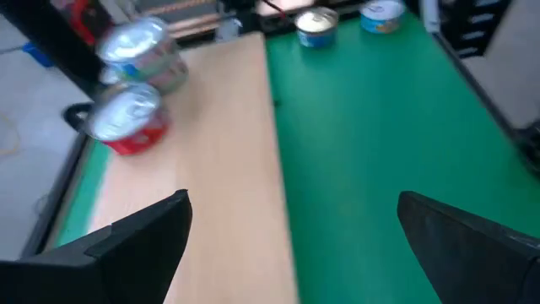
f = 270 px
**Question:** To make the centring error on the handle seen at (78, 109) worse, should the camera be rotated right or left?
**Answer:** Right.

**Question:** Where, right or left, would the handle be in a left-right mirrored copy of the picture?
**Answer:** Right.

